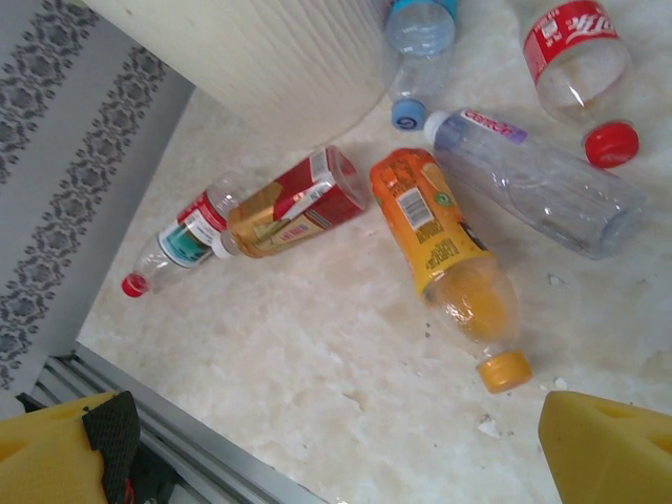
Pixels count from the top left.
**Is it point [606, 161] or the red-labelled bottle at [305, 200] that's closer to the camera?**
point [606, 161]

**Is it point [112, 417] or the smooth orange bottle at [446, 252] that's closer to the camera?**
point [112, 417]

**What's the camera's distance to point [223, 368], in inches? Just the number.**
17.9

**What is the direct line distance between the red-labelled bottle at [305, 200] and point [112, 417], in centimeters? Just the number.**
32.0

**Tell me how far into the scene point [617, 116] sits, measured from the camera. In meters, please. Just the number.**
0.319

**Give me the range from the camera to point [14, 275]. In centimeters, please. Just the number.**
64.3

